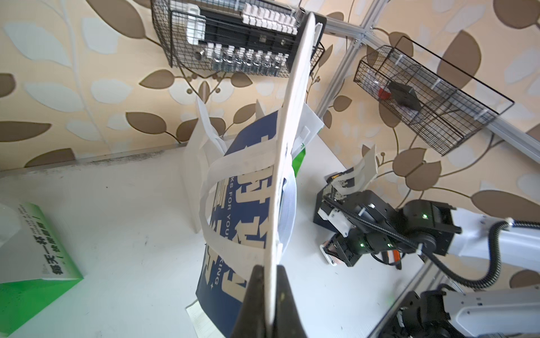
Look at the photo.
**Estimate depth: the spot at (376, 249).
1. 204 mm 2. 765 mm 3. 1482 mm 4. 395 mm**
4

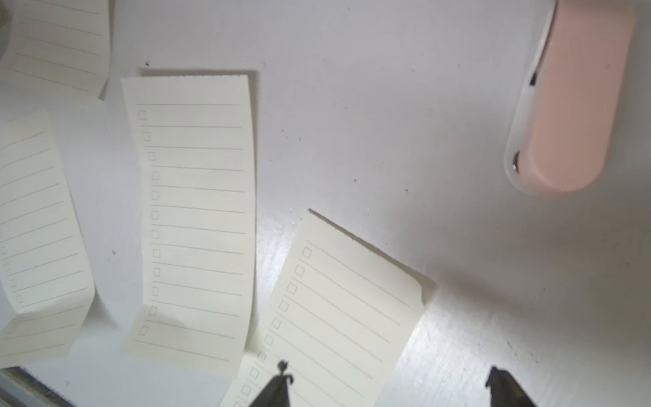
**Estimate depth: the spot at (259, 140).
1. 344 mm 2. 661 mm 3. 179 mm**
3

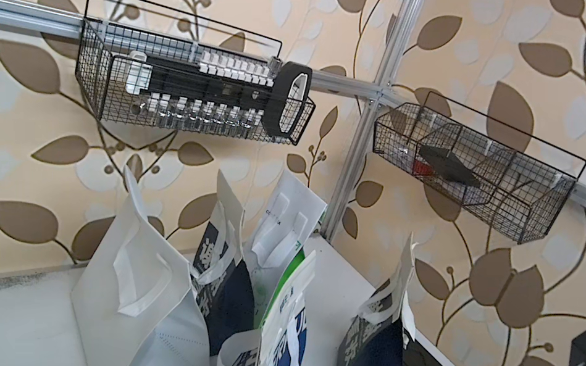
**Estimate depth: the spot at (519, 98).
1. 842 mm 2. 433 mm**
1

